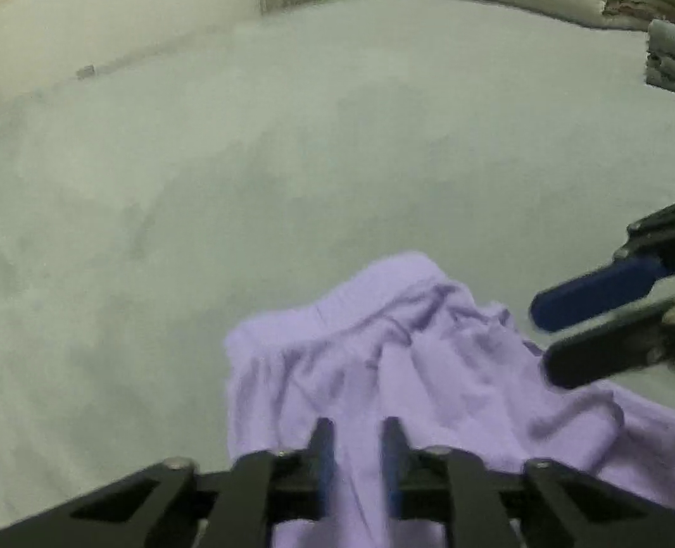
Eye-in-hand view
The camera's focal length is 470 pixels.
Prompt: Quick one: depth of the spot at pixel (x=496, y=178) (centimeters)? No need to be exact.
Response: Around 33 cm.

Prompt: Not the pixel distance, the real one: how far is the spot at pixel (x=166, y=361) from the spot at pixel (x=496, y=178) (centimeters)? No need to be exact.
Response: roughly 26 cm

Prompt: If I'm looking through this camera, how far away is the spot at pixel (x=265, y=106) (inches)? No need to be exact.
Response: That's 20 in.

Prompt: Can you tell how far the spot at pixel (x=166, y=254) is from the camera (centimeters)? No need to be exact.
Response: 31 cm, roughly.

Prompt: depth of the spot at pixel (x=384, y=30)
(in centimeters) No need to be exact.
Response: Roughly 78 cm from the viewpoint.

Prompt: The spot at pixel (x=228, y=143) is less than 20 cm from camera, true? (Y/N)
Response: N.

